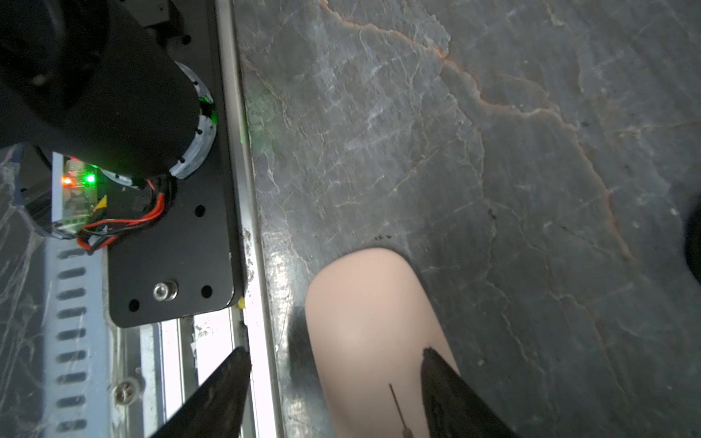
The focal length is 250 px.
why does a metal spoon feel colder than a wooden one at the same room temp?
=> Metal conducts heat away from your hand faster than wood does.
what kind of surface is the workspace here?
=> It's a dark grey, marble-look surface with white and rusty-brown veins.
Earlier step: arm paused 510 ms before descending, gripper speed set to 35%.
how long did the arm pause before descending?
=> 510 ms
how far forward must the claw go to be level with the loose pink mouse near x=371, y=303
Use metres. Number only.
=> 0.020
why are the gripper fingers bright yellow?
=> They aren't, they're black.
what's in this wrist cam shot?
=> A pale pink, mouse-shaped object sits on a dark veined surface between two black gripper fingers, with a black mounting plate, wiring and small lit LEDs on the left.
